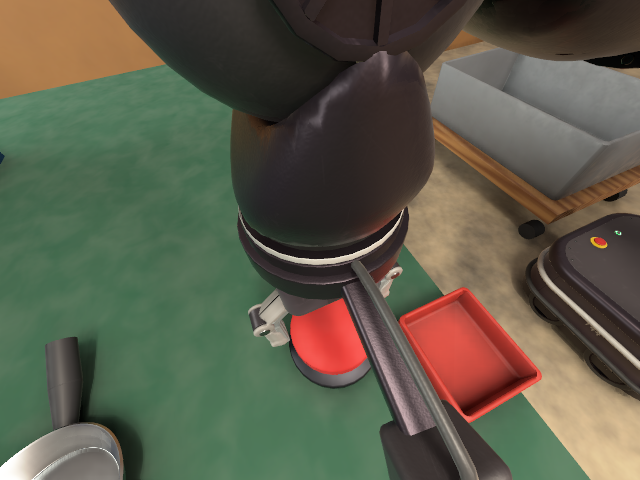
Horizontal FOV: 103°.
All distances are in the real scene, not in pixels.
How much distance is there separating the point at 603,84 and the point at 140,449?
2.02 meters

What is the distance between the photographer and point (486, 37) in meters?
0.06

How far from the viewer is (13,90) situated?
166.3 cm

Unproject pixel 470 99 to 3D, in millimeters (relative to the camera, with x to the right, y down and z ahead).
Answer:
(742, -693, 1265)

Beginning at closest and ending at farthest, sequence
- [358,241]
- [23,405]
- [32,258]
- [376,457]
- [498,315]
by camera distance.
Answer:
1. [358,241]
2. [376,457]
3. [23,405]
4. [32,258]
5. [498,315]

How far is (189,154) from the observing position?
1.544 feet

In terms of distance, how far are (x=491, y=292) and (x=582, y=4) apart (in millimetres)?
1281

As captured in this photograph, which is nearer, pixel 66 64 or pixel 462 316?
pixel 462 316

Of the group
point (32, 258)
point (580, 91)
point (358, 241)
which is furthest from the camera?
point (580, 91)

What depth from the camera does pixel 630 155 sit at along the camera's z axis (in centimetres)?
103.1

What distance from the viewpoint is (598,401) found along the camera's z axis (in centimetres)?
84.6

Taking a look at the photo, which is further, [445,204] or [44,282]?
[445,204]

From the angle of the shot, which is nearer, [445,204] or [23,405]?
[23,405]

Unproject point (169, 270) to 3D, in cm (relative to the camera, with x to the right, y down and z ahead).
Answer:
(-18.9, 3.8, 32.2)

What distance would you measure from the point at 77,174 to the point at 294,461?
56.1 cm

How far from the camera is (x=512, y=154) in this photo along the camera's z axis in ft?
3.84

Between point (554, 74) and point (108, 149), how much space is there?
79.42 inches

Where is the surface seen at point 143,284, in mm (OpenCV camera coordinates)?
(-214, 54, 312)

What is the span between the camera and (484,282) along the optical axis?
44.08 inches

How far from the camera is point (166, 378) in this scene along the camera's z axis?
24.8cm

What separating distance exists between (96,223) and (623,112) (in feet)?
6.58

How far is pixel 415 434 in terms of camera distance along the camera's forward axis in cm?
6.9

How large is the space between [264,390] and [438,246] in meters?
1.19
